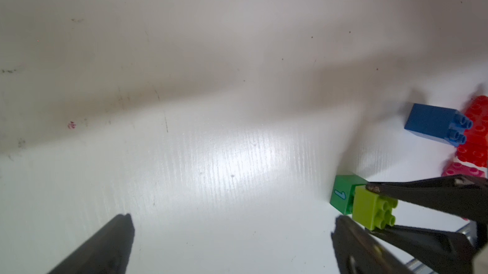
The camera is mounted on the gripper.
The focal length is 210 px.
Prompt: Say whether the blue brick at (432, 123) is less than 120mm from the pincer tips. Write 1 for yes and 0 for no.
Response: 0

